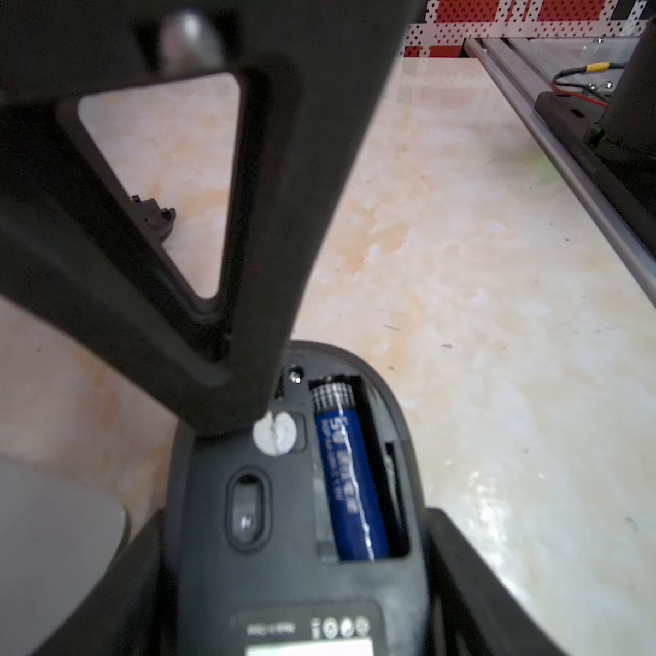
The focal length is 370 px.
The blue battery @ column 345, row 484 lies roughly 1.0 in from the fingertips.
